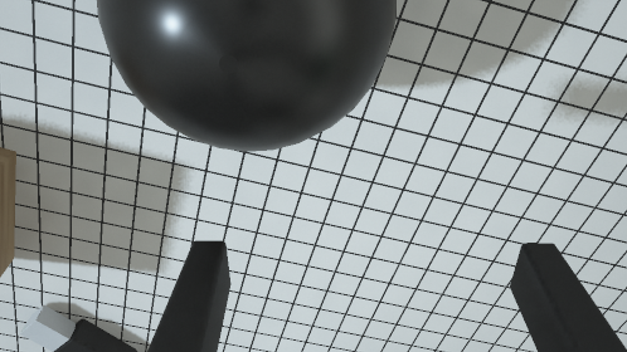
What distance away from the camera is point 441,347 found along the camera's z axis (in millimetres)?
240

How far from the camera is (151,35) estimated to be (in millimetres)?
91

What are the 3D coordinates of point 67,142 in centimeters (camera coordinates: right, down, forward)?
(-8.7, -1.2, 17.9)

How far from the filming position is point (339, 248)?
20.5 cm

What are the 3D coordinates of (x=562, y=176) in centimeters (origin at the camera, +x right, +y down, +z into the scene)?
(8.9, 0.0, 18.3)

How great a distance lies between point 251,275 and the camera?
0.215 meters

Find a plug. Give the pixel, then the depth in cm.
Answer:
(83, 347), 22.6 cm

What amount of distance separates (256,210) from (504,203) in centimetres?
9.3

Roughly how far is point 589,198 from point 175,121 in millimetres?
156

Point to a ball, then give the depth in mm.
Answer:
[247, 29], 87 mm

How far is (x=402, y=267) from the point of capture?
0.691 feet

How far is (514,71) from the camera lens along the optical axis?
16.0 cm

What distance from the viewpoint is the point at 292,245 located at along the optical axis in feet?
0.673

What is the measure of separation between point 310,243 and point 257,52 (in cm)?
12.5

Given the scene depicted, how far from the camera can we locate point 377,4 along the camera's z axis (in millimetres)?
98
